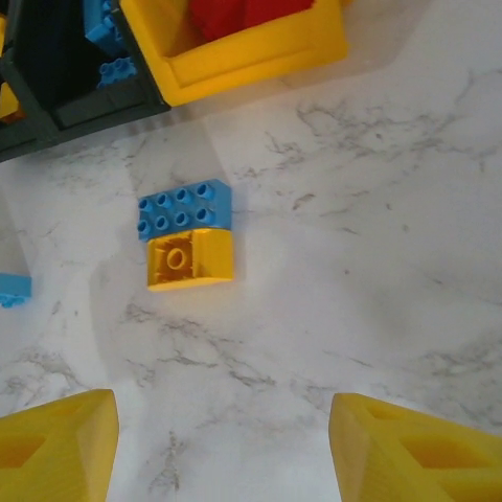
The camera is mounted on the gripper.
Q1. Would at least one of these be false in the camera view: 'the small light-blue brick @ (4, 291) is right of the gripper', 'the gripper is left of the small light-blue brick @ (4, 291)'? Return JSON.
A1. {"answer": "yes"}

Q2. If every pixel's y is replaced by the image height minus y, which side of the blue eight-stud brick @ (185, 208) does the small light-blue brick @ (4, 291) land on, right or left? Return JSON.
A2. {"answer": "left"}

